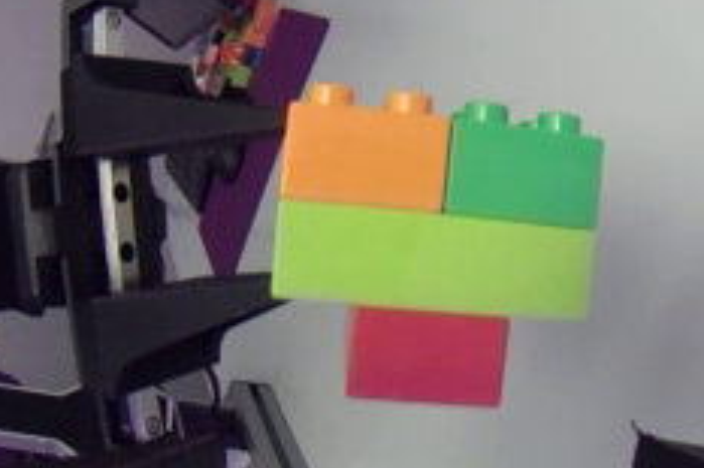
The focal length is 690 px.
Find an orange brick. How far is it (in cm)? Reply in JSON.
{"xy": [361, 149], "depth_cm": 12.8}
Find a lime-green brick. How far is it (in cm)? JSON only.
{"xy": [361, 255], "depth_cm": 12.9}
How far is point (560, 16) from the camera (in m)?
0.382
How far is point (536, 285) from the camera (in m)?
0.136
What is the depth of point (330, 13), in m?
0.722
